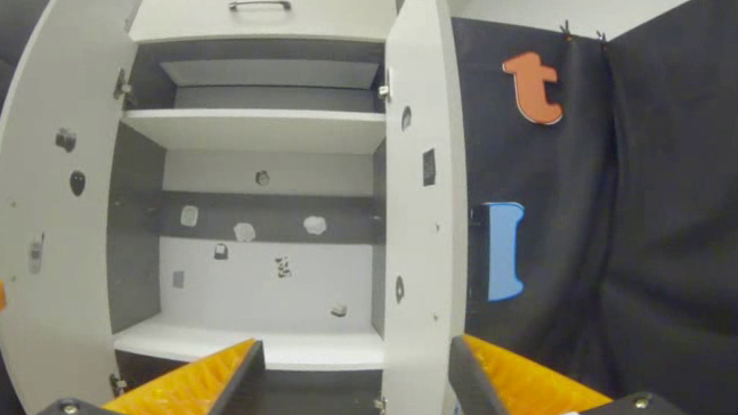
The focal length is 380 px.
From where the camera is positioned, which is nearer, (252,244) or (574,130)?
(252,244)

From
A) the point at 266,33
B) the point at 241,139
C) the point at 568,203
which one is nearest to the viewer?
the point at 266,33

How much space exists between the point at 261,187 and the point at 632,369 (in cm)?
125.5

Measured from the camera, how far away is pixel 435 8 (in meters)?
0.342

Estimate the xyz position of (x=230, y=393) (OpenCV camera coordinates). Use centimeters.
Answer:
(-4.7, 7.4, 10.5)

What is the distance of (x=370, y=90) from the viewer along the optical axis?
0.847 metres

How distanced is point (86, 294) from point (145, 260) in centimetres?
27.1

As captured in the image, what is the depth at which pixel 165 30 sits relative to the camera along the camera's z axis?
0.515 m

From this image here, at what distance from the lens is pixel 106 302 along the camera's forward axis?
478 mm

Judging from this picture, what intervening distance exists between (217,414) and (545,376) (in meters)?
0.111

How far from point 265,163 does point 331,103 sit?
8.98 inches

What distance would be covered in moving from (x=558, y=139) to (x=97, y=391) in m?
1.333

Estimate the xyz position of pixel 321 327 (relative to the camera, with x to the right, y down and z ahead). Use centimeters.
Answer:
(-10.9, 31.8, 80.4)

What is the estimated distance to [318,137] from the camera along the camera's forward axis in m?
0.710

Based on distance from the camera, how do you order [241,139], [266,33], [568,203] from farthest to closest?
[568,203], [241,139], [266,33]

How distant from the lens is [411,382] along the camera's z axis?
15.75 inches

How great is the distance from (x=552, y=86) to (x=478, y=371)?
1198 mm

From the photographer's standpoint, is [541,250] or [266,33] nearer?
[266,33]

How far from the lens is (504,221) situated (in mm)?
993

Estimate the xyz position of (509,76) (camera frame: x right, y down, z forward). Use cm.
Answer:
(45.3, -46.6, 104.0)

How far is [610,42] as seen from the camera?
3.315 feet

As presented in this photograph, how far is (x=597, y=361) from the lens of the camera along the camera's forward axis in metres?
0.966

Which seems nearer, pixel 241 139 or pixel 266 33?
pixel 266 33
